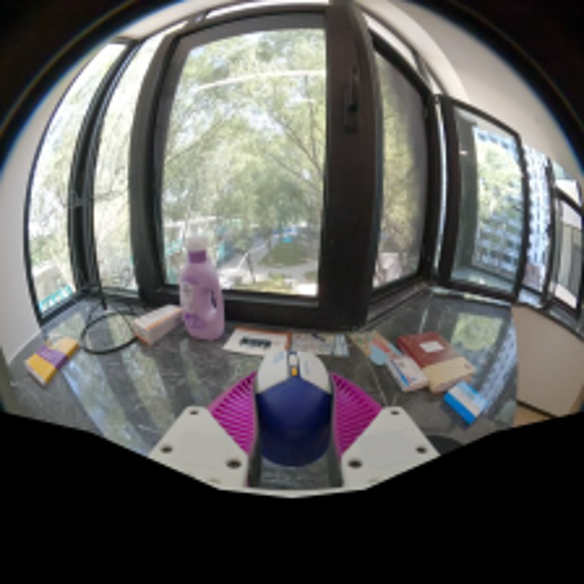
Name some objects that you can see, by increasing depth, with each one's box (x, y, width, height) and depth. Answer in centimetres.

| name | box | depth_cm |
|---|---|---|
| blue and white box | [443, 381, 45, 44] | 34.1 |
| blue and white box | [386, 355, 42, 36] | 45.3 |
| dark red booklet | [396, 331, 65, 37] | 52.3 |
| purple plastic bottle | [180, 237, 44, 102] | 54.6 |
| beige box | [133, 305, 49, 39] | 55.0 |
| white card | [224, 328, 65, 27] | 59.4 |

